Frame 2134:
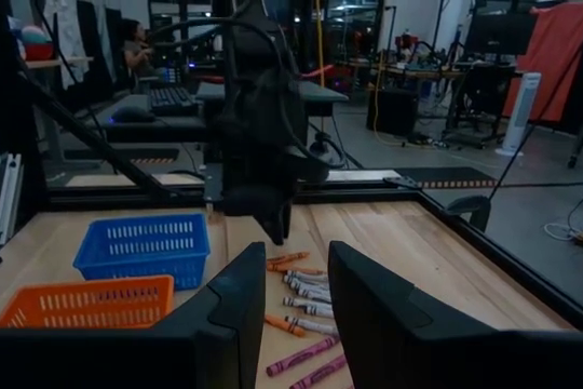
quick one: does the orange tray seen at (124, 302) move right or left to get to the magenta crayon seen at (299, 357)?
Right
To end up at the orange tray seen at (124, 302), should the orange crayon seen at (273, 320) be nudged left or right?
Left
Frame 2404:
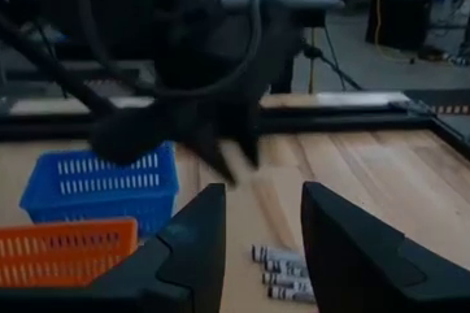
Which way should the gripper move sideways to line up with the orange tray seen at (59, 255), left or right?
Left
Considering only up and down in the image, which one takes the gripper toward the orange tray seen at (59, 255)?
Down
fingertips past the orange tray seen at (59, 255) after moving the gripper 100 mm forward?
Nope
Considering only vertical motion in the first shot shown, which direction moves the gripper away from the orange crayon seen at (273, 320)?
Up
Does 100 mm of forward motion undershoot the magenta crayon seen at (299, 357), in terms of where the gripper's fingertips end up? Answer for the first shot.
Yep
